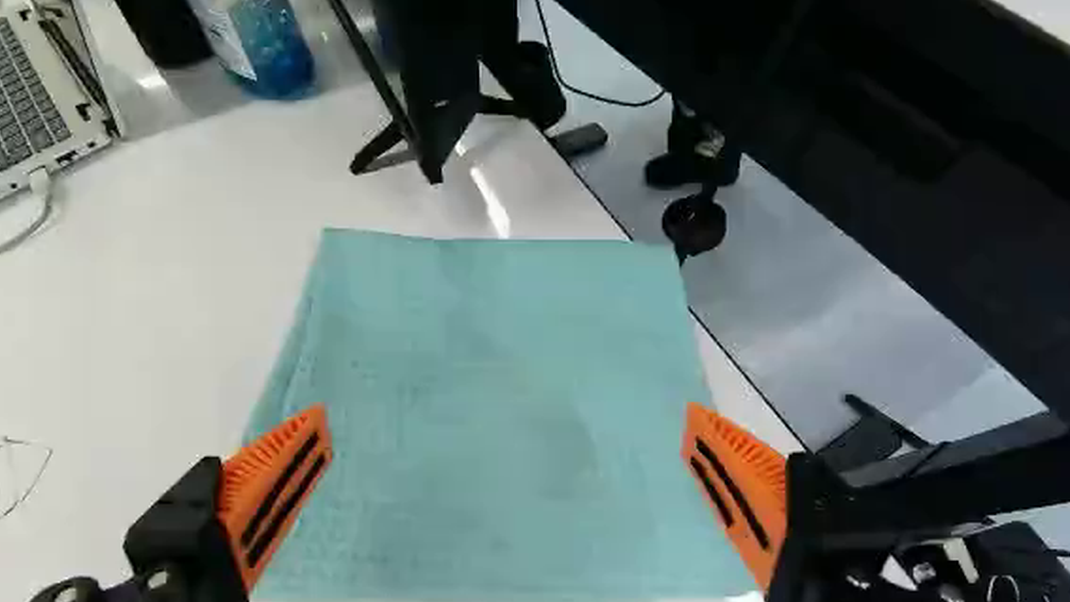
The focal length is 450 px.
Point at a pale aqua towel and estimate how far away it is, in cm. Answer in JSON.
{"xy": [506, 385], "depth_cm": 26.2}
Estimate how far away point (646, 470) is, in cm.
23.7
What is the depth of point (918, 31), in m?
0.201
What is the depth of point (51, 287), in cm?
30.9
